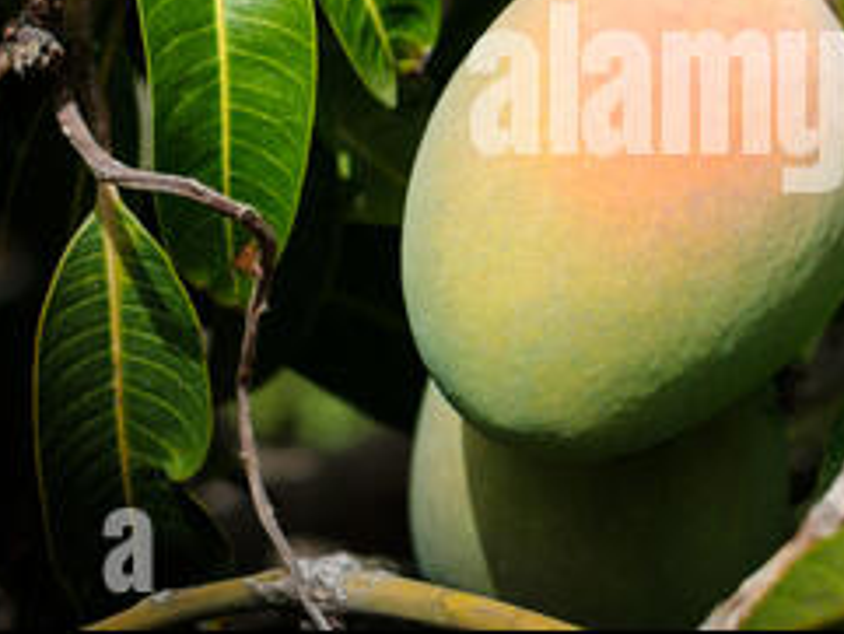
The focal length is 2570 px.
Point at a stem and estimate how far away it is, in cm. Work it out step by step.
Position in the image: (253, 309)
Edge pixels: (64, 85), (323, 625)
Size in the image = sqrt((323 - 64)^2 + (625 - 85)^2) = 599 px
True size: about 12.1 cm
Distance = focal length * true size / size in the image = 2570 * 12.1 / 599 = 51.9 cm
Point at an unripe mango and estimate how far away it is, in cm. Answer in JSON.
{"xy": [639, 197], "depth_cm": 50.1}
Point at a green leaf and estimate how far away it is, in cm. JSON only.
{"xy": [222, 43], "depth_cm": 53.1}
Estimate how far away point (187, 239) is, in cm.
53.2
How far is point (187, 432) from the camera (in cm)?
54.4
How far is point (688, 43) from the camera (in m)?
0.52
